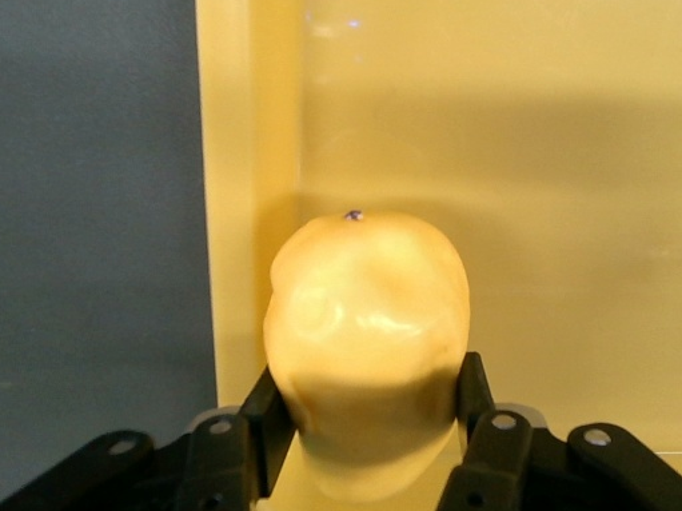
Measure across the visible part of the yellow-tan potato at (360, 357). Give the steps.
Actual size ≈ 5.3 cm
Opposite edges: (264, 353), (460, 362)
Size in the image = √((460 − 264)² + (362 − 353)²) = 196 px
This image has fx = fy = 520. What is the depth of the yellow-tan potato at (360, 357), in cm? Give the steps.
Depth = focal length × actual size ÷ size in the image = 520 × 5.3 ÷ 196 = 14.1 cm
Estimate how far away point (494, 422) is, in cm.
11.6
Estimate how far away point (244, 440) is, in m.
0.112
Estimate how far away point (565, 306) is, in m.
0.207
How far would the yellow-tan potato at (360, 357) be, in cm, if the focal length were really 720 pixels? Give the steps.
Depth = focal length × actual size ÷ size in the image = 720 × 5.3 ÷ 196 = 19.5 cm
